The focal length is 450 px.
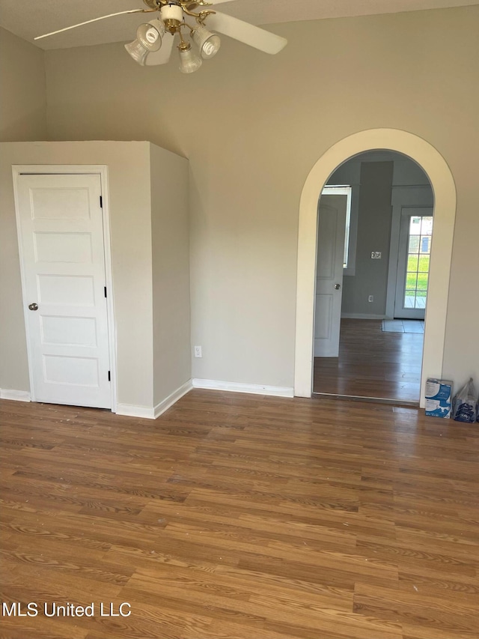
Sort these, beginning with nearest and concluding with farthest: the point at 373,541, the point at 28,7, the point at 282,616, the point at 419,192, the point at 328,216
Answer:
the point at 282,616, the point at 373,541, the point at 28,7, the point at 328,216, the point at 419,192

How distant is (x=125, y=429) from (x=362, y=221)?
248 inches

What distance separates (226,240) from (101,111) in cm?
167

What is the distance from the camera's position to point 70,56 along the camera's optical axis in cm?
414

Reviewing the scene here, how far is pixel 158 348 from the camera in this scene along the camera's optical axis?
3674 mm

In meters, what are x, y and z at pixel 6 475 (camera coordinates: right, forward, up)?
(-1.44, 2.75, -0.96)

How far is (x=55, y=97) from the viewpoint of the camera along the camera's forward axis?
424 centimetres

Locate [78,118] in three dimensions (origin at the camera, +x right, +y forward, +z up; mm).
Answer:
(-1511, 4207, 1888)

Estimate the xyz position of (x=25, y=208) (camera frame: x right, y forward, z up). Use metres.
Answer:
(-1.72, 3.60, 0.89)

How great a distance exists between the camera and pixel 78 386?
3816 mm

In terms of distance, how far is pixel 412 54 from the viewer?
3449mm

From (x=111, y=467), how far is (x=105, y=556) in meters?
0.84

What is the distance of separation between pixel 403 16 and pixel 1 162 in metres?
3.34

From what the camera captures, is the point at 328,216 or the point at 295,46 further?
the point at 328,216

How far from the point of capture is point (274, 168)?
12.6 ft

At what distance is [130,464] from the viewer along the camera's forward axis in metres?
2.91

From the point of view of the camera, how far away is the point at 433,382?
3.64 metres

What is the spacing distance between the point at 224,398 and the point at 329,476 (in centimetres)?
152

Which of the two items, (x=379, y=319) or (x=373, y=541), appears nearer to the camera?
(x=373, y=541)

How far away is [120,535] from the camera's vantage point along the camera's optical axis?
221cm

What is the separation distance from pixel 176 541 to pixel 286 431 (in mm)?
1420

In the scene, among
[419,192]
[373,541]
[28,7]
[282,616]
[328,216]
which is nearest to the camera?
[282,616]

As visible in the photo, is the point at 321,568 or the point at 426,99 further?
the point at 426,99
